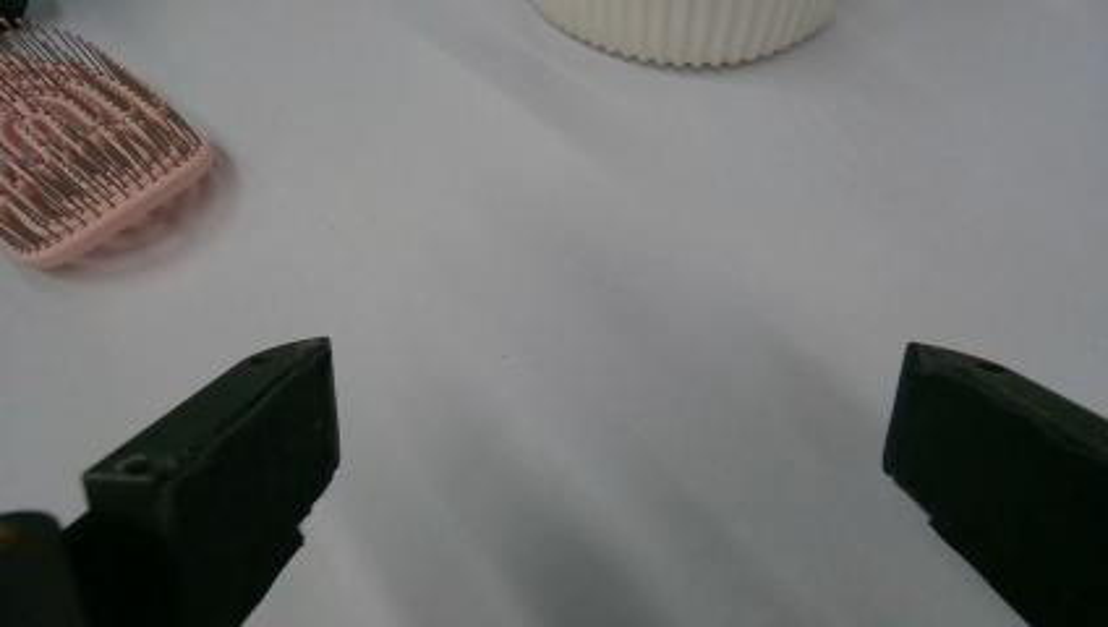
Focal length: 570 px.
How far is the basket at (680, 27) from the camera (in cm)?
22.7
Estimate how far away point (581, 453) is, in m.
0.144
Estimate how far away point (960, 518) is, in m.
0.078
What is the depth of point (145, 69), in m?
0.254
